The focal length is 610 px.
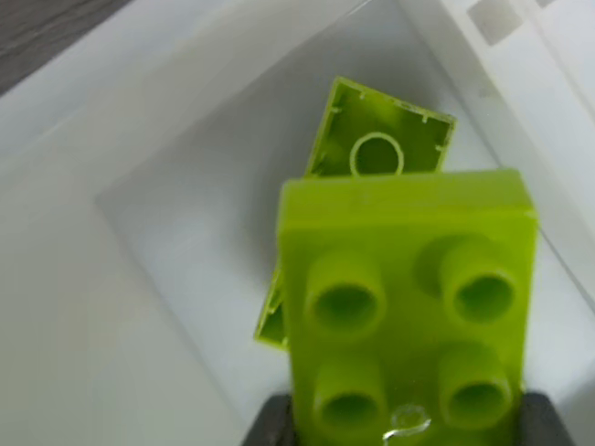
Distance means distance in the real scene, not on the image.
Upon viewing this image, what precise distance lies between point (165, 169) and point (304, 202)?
110 mm

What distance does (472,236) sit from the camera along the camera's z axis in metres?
0.074

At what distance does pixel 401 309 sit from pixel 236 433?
118mm

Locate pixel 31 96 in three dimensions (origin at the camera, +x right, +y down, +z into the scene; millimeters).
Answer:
(-41, -19, 102)

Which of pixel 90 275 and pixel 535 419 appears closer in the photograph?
pixel 535 419

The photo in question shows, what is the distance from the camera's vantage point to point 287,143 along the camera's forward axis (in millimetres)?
173

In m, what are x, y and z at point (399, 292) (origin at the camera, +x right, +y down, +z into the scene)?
(0.013, 0.008, 0.078)

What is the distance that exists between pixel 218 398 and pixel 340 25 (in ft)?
0.335

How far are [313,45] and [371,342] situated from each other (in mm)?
103

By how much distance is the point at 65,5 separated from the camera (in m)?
0.180

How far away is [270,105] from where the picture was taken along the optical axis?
0.563ft

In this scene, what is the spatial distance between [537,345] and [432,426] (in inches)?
3.91

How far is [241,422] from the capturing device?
190mm

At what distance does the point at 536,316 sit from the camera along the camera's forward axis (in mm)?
172

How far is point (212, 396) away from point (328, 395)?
0.110m

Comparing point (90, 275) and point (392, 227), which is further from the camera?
point (90, 275)

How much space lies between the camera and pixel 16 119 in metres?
0.104

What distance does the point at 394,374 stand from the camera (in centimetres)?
8.4

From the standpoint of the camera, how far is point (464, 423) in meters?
0.083

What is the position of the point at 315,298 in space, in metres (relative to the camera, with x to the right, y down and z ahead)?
(0.003, 0.008, 0.077)
